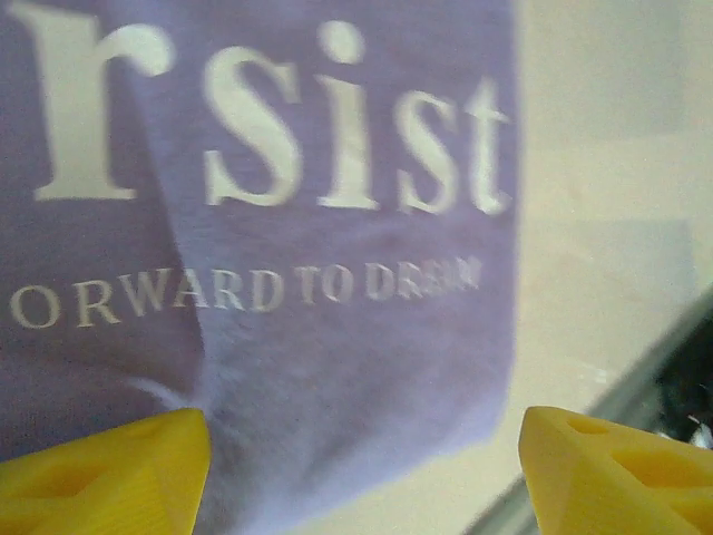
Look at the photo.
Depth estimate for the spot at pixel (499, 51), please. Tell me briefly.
From the lens, the spot at pixel (499, 51) is about 161 mm away.
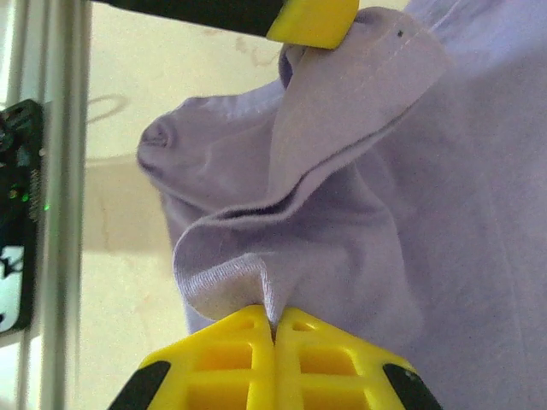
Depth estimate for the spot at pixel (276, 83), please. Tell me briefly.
From the lens, the spot at pixel (276, 83) is about 222 mm away.
